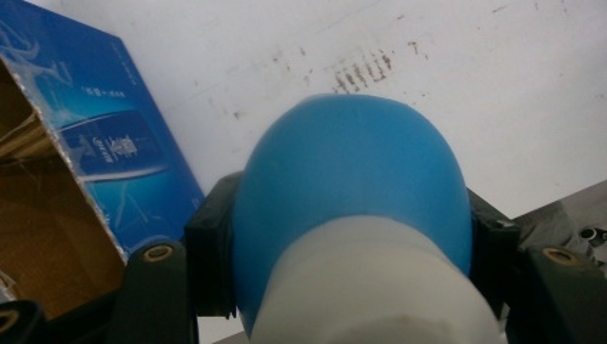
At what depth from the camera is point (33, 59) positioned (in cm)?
21.1

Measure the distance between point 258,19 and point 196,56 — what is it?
8.0 centimetres

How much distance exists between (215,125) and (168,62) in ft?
0.284

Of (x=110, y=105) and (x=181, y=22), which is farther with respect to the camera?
(x=181, y=22)

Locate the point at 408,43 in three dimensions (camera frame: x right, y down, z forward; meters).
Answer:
(0.116, -0.143, 0.344)

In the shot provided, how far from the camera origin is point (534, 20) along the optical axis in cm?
33.9

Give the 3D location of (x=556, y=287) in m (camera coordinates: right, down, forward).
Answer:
(0.048, 0.022, 0.059)

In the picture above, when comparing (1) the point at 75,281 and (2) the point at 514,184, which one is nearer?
(1) the point at 75,281

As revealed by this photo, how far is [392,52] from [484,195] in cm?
20.6

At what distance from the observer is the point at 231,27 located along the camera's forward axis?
1.118ft

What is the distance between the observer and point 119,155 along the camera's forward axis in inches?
10.03

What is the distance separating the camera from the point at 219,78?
13.85 inches

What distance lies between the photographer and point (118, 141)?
26.1 centimetres

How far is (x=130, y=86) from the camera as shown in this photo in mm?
320

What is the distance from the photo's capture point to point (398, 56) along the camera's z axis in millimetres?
346

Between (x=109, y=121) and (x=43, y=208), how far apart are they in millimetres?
104
